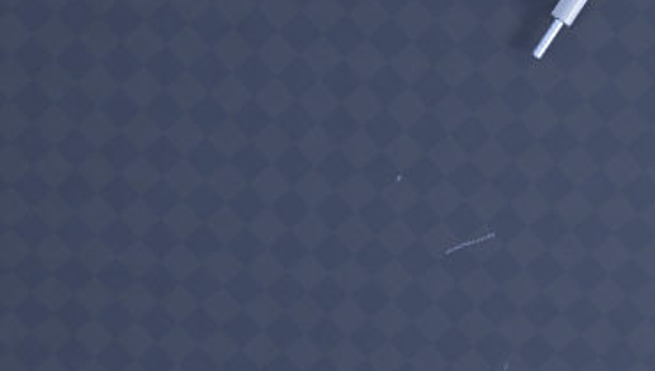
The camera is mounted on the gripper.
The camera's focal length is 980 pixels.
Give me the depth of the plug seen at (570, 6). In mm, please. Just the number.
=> 392
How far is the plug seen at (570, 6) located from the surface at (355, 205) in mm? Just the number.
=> 122
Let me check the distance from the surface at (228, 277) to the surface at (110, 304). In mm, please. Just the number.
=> 54
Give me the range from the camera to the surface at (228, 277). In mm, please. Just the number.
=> 433
